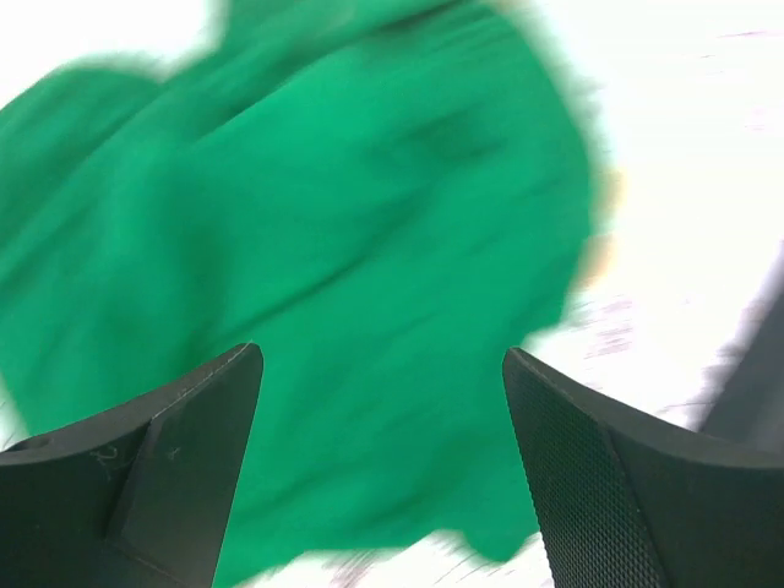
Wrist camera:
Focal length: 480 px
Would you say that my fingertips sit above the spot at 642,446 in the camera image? Yes.
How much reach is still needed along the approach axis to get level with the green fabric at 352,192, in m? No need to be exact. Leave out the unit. 0.15
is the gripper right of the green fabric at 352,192 Yes.
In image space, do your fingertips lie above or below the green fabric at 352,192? Below.
